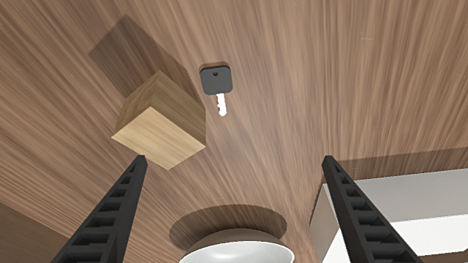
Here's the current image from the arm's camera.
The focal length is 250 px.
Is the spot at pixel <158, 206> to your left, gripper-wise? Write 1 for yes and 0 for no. 1
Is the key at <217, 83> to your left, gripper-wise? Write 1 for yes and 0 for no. 1
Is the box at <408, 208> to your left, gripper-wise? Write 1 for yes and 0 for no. 0
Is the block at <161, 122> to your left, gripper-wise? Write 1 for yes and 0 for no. 1
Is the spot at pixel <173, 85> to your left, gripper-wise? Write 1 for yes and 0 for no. 1
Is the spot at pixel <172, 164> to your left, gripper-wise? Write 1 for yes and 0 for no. 1
